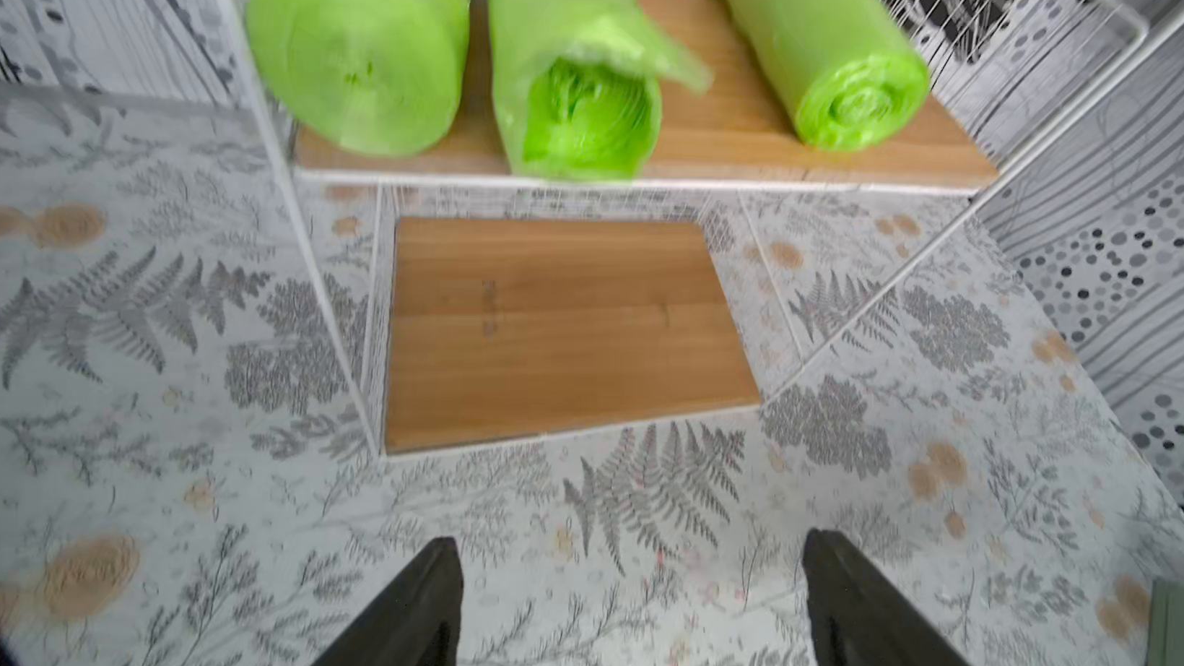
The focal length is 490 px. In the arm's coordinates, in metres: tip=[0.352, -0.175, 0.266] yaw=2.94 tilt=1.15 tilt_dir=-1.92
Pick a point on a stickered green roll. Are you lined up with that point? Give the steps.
Stickered green roll: pixel (584, 55)
Where the gripper would land if it went straight down: (501, 639)
Offset right in the image: about -0.023 m, ignoring height (the point only appears right of the landing spot because of the viewpoint)
Offset up in the image: about 0.095 m
Image right, in the arm's axes = (cos(yaw), sin(yaw)) = (cos(2.94), sin(2.94)) = (-0.980, 0.200)
Image up, in the arm's axes = (-sin(yaw), cos(yaw)) = (-0.200, -0.980)
Move = offset right * image right + offset up * image up = -0.023 * (-0.980, 0.200) + 0.095 * (-0.200, -0.980) = (0.004, -0.098) m
Goal = tip + move = (0.352, -0.175) + (0.004, -0.098) = (0.356, -0.273) m
Distance to move = sqrt(0.004^2 + (-0.098)^2) = 0.098 m
Lined up (within 0.02 m)? 0.098 >= 0.02, so no
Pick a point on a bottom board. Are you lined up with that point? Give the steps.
Bottom board: pixel (559, 323)
Where the gripper would land if it went straight down: (501, 639)
Offset right in the image: about 0.016 m
Offset up in the image: about 0.198 m
Image right, in the arm's axes = (cos(yaw), sin(yaw)) = (cos(2.94), sin(2.94)) = (-0.980, 0.200)
Image up, in the arm's axes = (-sin(yaw), cos(yaw)) = (-0.200, -0.980)
Move = offset right * image right + offset up * image up = 0.016 * (-0.980, 0.200) + 0.198 * (-0.200, -0.980) = (-0.055, -0.191) m
Goal = tip + move = (0.352, -0.175) + (-0.055, -0.191) = (0.297, -0.366) m
Distance to move = sqrt((-0.055)^2 + (-0.191)^2) = 0.199 m
Lined up (within 0.02 m)? 0.199 >= 0.02, so no
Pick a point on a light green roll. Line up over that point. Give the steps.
Light green roll: pixel (844, 68)
Where the gripper would land if it went straight down: (501, 639)
Offset right in the image: about 0.072 m
Offset up in the image: about 0.145 m
Image right, in the arm's axes = (cos(yaw), sin(yaw)) = (cos(2.94), sin(2.94)) = (-0.980, 0.200)
Image up, in the arm's axes = (-sin(yaw), cos(yaw)) = (-0.200, -0.980)
Move = offset right * image right + offset up * image up = 0.072 * (-0.980, 0.200) + 0.145 * (-0.200, -0.980) = (-0.100, -0.128) m
Goal = tip + move = (0.352, -0.175) + (-0.100, -0.128) = (0.252, -0.303) m
Distance to move = sqrt((-0.100)^2 + (-0.128)^2) = 0.162 m
Lined up to begin with (within 0.02 m)? 0.162 >= 0.02, so no
